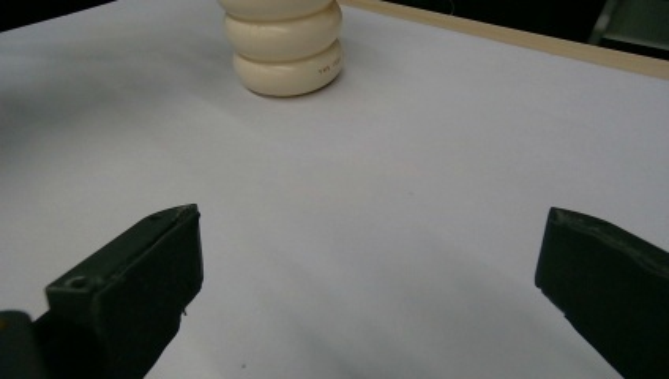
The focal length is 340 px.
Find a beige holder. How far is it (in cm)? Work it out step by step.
Pixel: (281, 32)
Edge pixels: (234, 48), (340, 48)
Span in the image = 340 - 234 = 106 px
Real span ~ 8.9 cm
Depth = focal length * real span / span in the image = 340 * 8.9 / 106 = 28.5 cm
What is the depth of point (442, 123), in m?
0.27
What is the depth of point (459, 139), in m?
0.25
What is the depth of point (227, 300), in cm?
17.3
